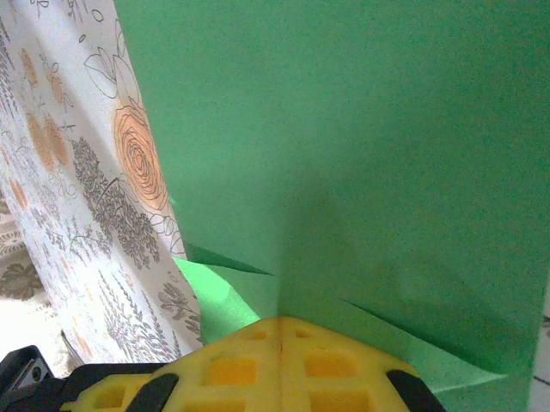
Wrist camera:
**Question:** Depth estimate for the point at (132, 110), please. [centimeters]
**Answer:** The depth is 11.3 centimeters.

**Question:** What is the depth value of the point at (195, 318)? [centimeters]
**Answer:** Close to 13.7 centimeters.

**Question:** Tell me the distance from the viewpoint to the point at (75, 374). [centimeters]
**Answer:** 12.5 centimeters.

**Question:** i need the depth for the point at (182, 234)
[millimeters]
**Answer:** Roughly 117 millimeters from the viewpoint.

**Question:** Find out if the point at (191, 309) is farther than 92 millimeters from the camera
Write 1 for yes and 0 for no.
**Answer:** 1

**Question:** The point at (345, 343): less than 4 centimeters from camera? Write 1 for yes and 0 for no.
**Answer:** 0

